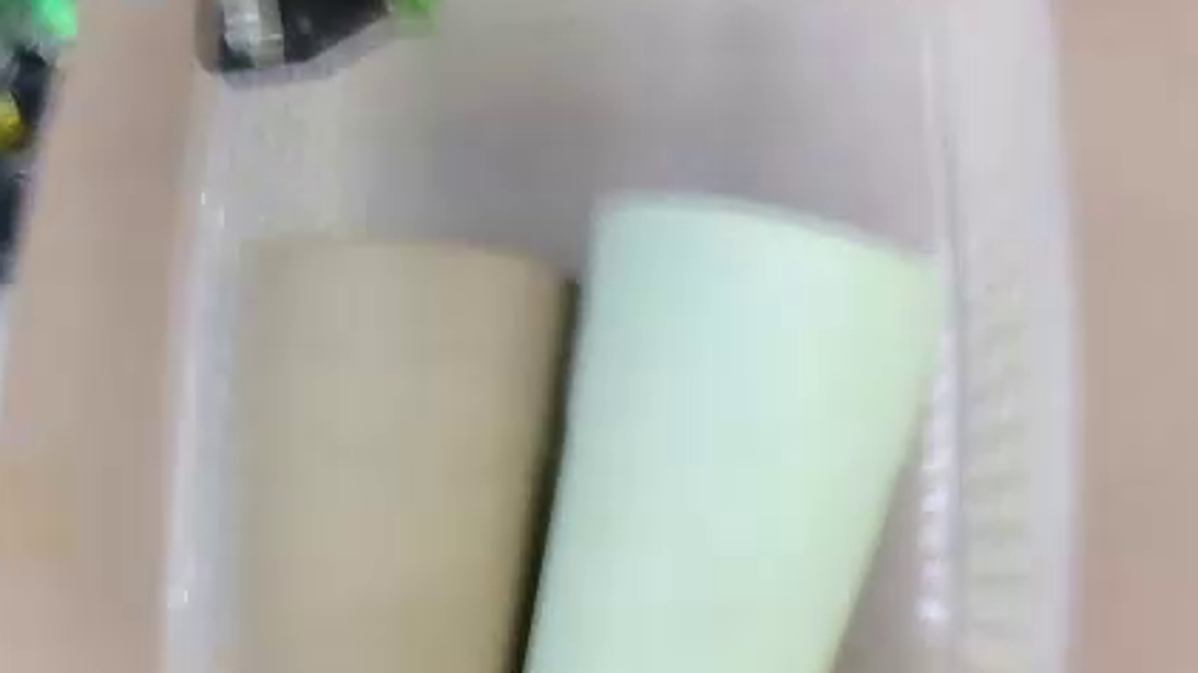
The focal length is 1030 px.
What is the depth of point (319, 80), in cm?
35.8
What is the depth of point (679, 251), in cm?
19.9
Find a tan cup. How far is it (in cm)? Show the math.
Location: (401, 362)
Edges: (235, 554), (529, 582)
Span in the image = sqrt((529 - 235)^2 + (582 - 554)^2) = 295 px
Real span ≈ 6.8 cm
Distance from the camera = focal length * real span / span in the image = 1030 * 6.8 / 295 = 23.7 cm
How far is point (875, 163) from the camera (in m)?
0.30
